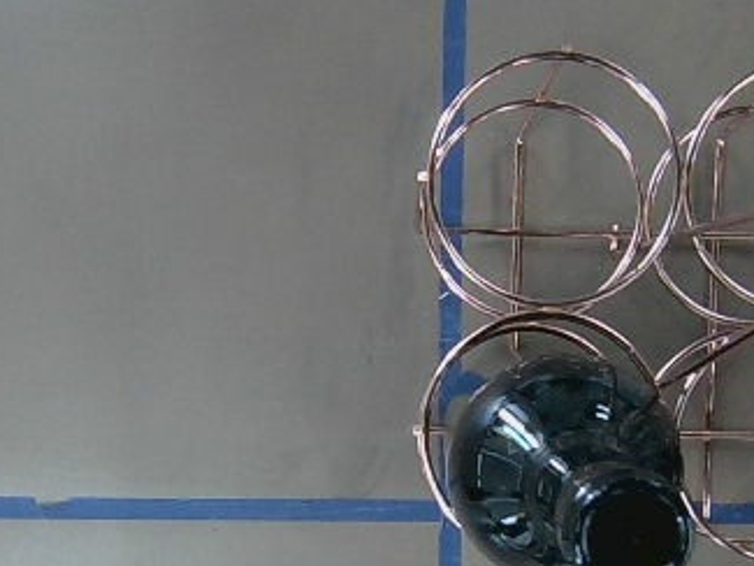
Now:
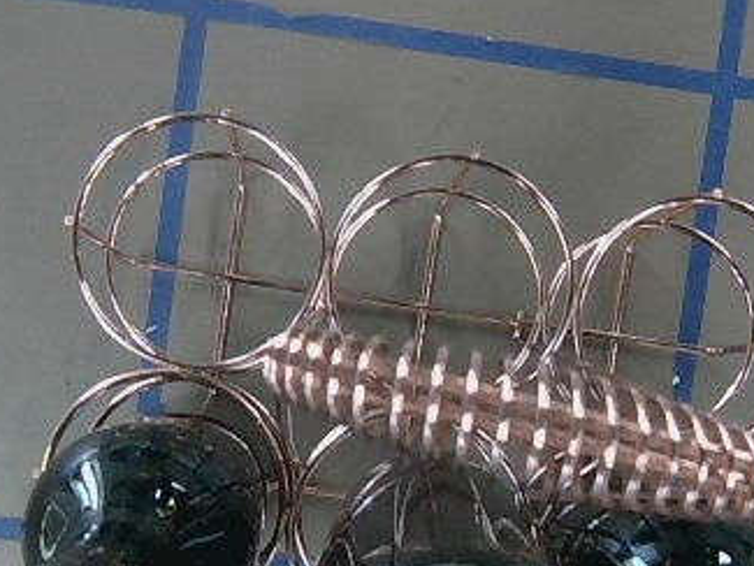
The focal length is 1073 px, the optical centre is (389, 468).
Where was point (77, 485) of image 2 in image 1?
[503, 429]
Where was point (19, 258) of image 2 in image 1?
[310, 244]
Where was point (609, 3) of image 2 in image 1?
out of view
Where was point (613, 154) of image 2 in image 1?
out of view
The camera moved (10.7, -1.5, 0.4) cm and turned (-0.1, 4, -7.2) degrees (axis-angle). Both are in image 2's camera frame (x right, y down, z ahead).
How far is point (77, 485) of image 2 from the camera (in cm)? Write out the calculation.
In image 1: (503, 429)
Lens distortion: small
Without the rotation = (503, 429) rotated by (0.1, -4, 7.2) degrees = (432, 437)
Shift in x = 432 - 77 = 355 px
Pixels from centre = 432 - 389 = 43 px
Depth = (focal length * move right - pixels from centre * move ahead) / shift = (1073 * 10.7 - 43 * 0.4) / 355 = (11481.1 - 17.2) / 355 = 11463.9 / 355 = 32.3 cm
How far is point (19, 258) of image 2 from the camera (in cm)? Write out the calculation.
In image 1: (310, 244)
Lens distortion: small
Without the rotation = (310, 244) rotated by (0.1, -4, 7.2) degrees = (263, 228)
Shift in x = 263 - 19 = 244 px
Pixels from centre = 263 - 389 = -126 px
Depth = (focal length * move right - pixels from centre * move ahead) / shift = (1073 * 10.7 - (-126) * 0.4) / 244 = (11481.1 - (-50.4)) / 244 = 11531.5 / 244 = 47.3 cm
